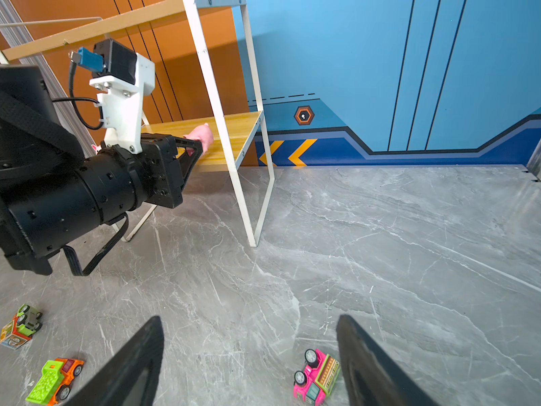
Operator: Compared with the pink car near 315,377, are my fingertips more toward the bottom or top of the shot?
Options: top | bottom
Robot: top
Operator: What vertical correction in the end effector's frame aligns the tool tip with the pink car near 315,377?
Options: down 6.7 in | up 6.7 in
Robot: down 6.7 in
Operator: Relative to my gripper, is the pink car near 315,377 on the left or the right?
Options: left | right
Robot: right
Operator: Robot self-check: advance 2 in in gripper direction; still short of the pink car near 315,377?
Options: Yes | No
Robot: Yes
